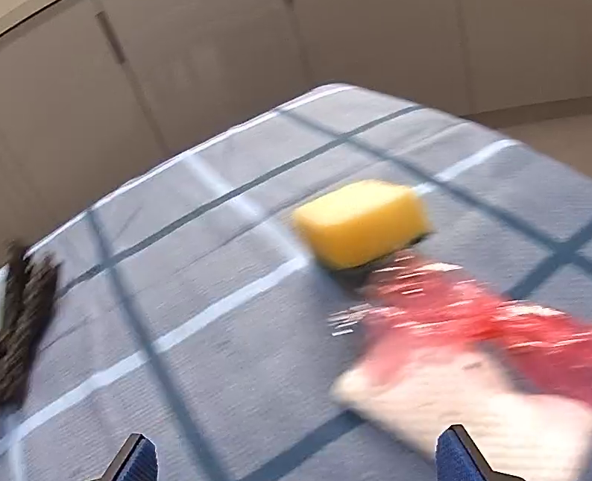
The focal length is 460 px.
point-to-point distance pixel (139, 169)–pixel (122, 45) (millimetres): 361
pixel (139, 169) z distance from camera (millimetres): 1229
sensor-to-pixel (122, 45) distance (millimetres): 1014
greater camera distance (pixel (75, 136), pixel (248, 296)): pixel (75, 136)
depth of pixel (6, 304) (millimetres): 263
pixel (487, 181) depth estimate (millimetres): 285
